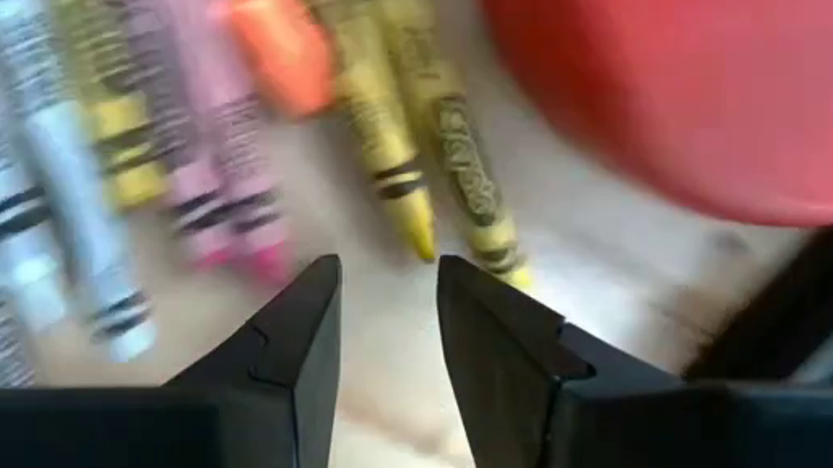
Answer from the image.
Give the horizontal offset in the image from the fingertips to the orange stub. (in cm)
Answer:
I'd say 2.2cm to the left.
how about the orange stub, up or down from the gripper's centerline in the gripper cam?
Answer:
Go up to aim at the orange stub.
